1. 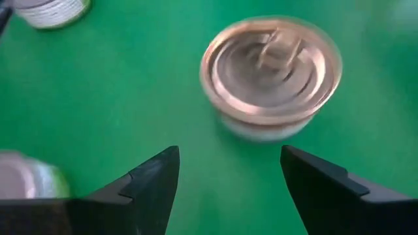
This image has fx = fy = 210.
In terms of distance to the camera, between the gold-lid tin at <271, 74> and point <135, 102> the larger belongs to point <135, 102>.
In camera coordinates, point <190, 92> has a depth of 0.19 m.
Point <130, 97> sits 0.20 m from the camera.
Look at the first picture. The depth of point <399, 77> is 0.17 m.
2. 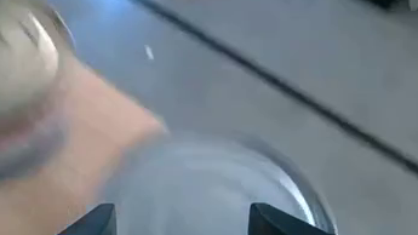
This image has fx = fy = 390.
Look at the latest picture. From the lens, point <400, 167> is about 1.56 m away.
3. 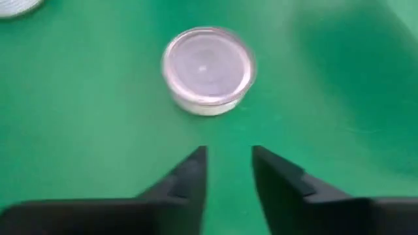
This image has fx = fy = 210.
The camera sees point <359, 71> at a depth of 0.25 m.
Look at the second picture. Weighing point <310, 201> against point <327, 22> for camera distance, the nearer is point <310, 201>.
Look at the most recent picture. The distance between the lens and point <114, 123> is 0.20 m.
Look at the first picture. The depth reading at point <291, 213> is 0.13 m.
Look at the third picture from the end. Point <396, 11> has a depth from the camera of 0.20 m.
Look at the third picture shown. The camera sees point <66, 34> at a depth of 0.23 m.
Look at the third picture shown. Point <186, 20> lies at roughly 0.25 m from the camera.
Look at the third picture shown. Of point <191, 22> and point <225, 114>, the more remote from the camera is point <191, 22>.
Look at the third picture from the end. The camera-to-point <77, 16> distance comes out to 0.26 m.
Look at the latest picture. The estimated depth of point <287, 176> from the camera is 0.07 m.
